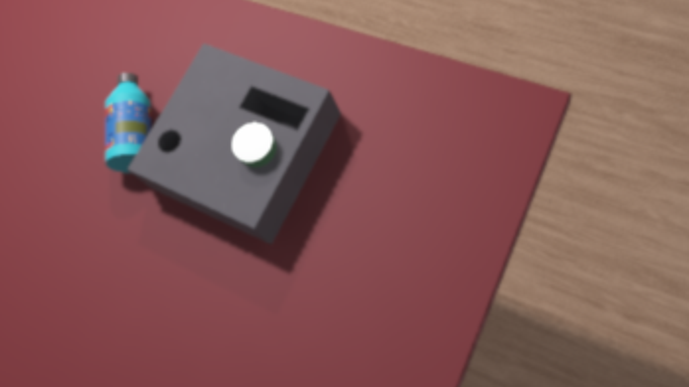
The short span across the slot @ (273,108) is 3.4 centimetres.
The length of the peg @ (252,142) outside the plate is 2.2 centimetres.
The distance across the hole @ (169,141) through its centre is 3.3 centimetres.
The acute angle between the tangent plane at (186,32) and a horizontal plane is 0 degrees.
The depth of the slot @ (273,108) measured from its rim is 6.1 centimetres.
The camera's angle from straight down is 23 degrees.
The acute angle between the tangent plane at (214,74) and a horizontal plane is 0 degrees.
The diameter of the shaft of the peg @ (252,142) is 5.0 centimetres.
